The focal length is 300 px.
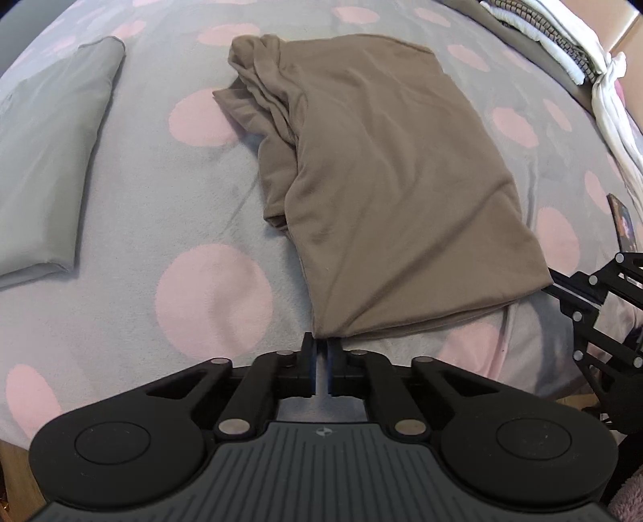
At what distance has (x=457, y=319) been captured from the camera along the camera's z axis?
0.180m

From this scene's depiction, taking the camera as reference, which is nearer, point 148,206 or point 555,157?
point 148,206

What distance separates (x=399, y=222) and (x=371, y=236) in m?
0.020

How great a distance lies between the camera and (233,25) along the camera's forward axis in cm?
26.6

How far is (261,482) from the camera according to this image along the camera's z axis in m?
0.045

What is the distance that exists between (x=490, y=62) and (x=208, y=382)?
54.7cm

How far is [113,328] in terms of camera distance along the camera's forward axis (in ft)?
0.525

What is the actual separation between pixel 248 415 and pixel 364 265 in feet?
0.358

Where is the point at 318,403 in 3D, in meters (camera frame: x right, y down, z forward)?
(-0.003, 0.079, 0.166)

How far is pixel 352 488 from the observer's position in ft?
0.143

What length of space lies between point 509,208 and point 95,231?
308 mm

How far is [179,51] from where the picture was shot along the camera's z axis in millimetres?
238

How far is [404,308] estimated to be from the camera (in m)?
0.163

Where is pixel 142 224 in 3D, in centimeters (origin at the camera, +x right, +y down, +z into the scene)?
(-12.6, -3.2, 18.2)

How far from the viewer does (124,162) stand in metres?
0.191

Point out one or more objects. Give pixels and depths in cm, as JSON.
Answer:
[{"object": "spotted bed", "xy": [208, 301], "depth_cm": 17.5}, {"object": "brown garment", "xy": [386, 177], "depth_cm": 17.3}]

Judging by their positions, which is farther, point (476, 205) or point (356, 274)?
point (476, 205)
